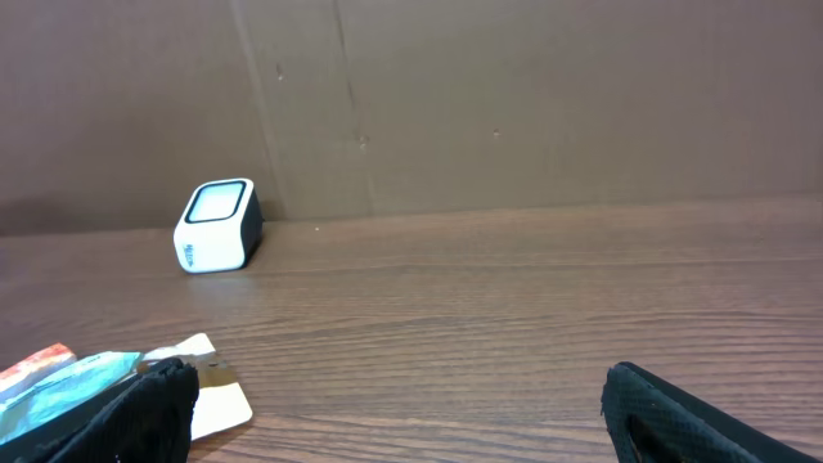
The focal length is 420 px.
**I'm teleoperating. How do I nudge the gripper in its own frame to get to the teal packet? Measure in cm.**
Left 25.3 cm, then down 16.5 cm, then forward 16.2 cm

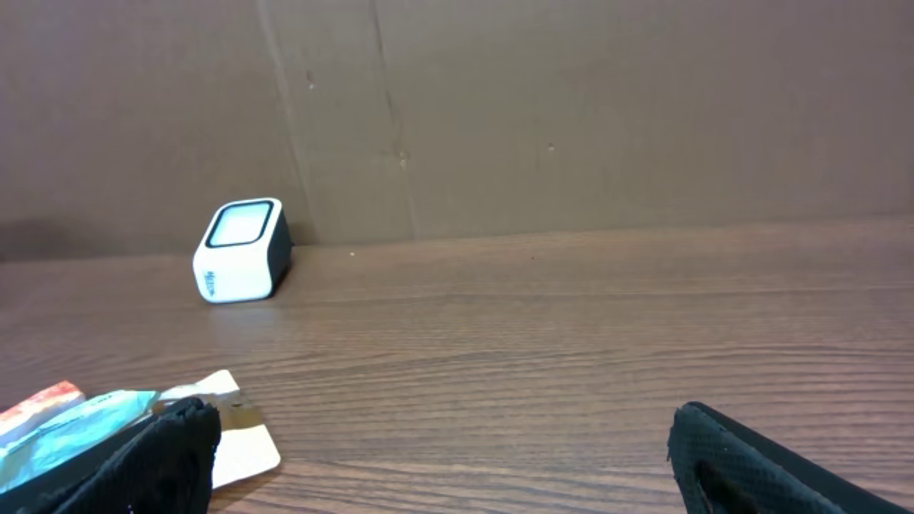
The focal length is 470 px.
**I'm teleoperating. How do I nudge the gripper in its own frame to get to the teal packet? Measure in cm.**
Left 25.2 cm, then down 16.4 cm, then forward 16.2 cm

